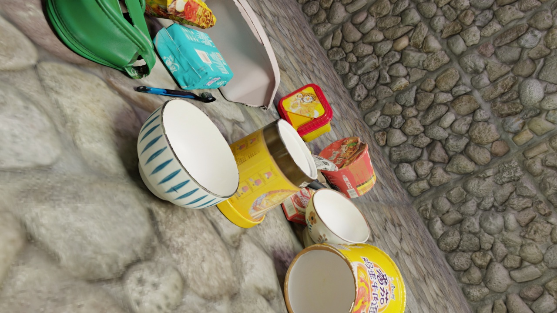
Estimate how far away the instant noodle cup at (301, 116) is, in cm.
99.2
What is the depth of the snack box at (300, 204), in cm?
73.7
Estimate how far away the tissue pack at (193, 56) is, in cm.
62.4
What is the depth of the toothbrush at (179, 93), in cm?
56.1
